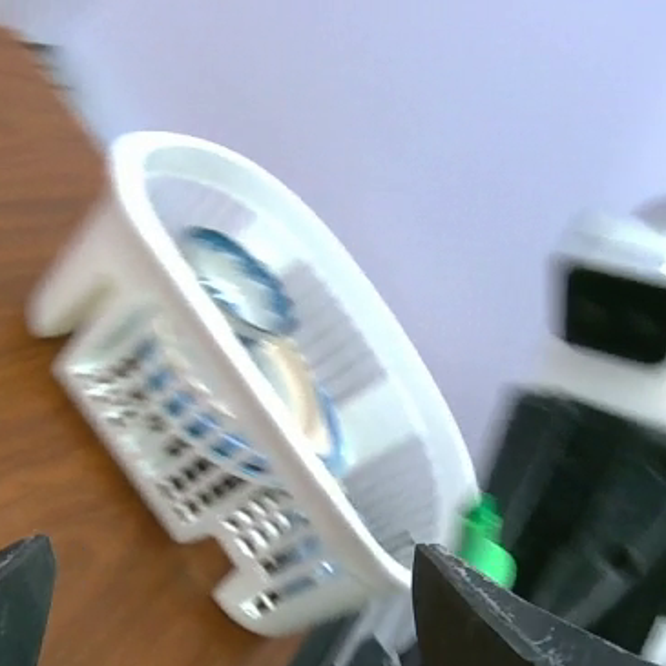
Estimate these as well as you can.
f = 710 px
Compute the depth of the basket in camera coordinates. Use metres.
0.504
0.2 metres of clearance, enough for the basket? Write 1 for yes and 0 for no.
0
